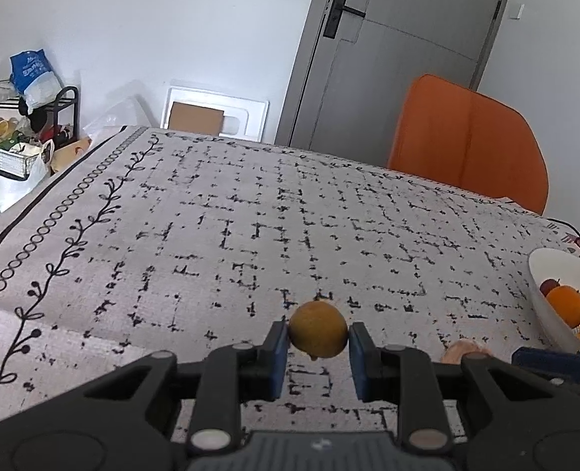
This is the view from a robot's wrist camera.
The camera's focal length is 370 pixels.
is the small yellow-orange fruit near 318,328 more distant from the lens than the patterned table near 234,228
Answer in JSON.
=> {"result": false}
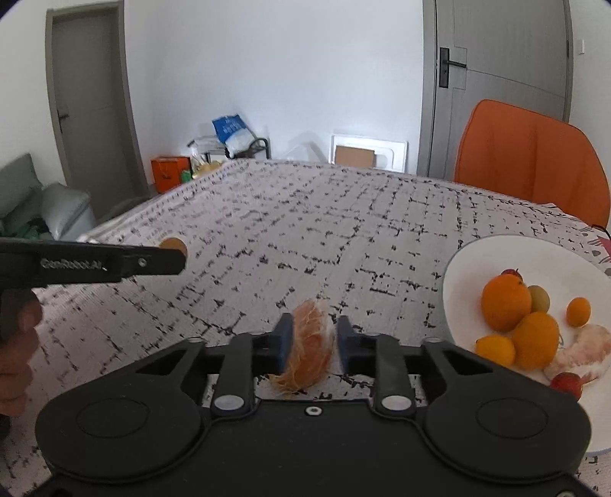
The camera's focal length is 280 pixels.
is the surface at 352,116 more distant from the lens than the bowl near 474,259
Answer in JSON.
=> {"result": true}
